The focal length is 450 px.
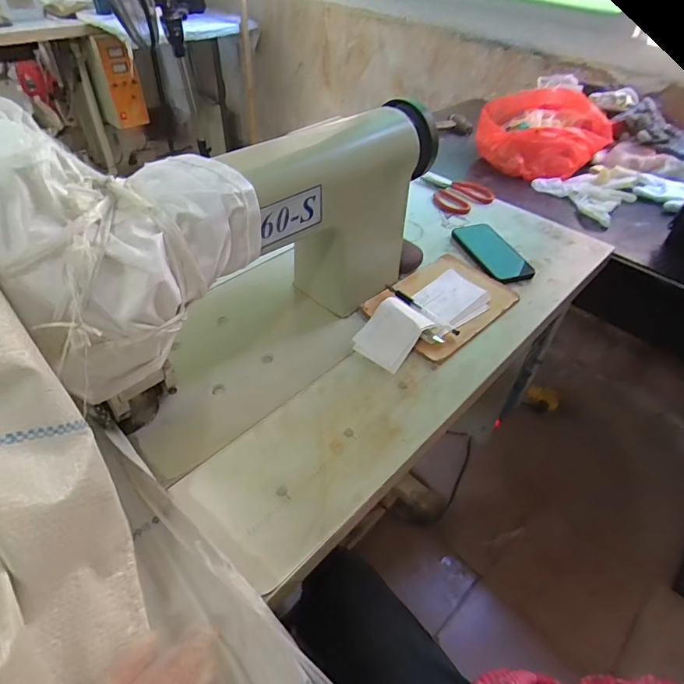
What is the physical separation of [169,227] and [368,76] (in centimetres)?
162.3

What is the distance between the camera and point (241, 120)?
92.70 inches

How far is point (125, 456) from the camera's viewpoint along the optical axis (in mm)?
462

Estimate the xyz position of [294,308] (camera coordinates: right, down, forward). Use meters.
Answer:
(-0.069, -0.049, 0.651)

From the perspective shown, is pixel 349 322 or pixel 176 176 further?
pixel 349 322

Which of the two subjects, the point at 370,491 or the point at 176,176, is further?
the point at 370,491

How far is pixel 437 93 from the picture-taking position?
1.515 m

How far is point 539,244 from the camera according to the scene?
31.52 inches

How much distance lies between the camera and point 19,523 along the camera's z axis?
270mm

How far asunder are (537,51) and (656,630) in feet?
4.822

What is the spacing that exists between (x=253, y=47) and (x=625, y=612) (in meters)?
2.334

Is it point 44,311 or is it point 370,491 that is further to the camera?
point 370,491

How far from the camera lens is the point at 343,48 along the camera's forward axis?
1714 mm

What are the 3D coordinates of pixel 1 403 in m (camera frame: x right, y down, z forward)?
(-0.220, 0.040, 0.293)

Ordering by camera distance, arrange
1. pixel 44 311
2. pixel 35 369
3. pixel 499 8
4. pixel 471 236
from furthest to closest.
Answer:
1. pixel 499 8
2. pixel 471 236
3. pixel 44 311
4. pixel 35 369

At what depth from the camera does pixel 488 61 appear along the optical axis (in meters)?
1.352

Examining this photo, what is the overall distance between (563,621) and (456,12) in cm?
165.2

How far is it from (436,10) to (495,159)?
2.358 ft

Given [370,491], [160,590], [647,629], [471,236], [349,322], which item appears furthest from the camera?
[647,629]

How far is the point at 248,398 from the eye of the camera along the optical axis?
0.542 metres

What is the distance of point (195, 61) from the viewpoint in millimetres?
2230

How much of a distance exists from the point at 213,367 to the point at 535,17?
4.241ft

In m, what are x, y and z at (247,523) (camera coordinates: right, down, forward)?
(-0.092, 0.177, 0.438)
